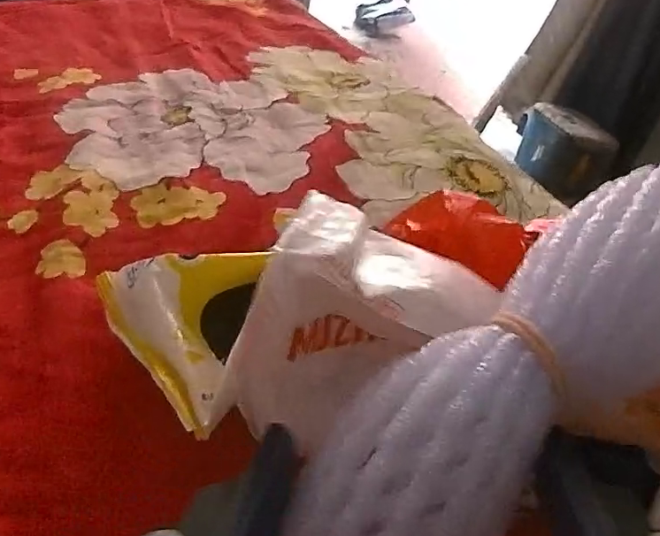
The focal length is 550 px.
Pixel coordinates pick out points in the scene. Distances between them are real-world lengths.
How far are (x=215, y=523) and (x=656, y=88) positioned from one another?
215.2cm

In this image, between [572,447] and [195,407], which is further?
[195,407]

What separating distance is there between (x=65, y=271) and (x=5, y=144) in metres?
0.114

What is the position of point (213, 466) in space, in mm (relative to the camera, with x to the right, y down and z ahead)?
(-36, 58, 152)

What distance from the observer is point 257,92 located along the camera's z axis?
1.189 feet

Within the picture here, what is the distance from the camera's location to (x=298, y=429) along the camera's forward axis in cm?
11.2

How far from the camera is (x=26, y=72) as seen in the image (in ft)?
1.062

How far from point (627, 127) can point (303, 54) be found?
1817mm

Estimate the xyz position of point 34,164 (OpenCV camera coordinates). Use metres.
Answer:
(-0.151, -0.053, 0.243)

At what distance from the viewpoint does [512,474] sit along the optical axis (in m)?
0.095

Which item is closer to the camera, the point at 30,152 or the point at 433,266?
the point at 433,266

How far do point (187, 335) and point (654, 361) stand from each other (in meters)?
0.135

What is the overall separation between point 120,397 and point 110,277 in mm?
47

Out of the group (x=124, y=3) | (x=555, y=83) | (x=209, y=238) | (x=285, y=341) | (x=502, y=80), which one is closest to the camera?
(x=285, y=341)

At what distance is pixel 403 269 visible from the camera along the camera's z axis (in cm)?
12.5

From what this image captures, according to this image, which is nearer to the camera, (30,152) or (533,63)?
(30,152)

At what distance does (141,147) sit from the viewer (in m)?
0.277

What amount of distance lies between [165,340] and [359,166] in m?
0.176

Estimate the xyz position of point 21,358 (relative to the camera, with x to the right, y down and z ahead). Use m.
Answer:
(-0.106, 0.028, 0.161)

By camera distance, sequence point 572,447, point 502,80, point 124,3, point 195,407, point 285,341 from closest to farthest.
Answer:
point 572,447
point 285,341
point 195,407
point 124,3
point 502,80

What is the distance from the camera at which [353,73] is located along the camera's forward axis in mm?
432

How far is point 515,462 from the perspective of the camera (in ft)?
0.314

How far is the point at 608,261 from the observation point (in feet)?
0.360
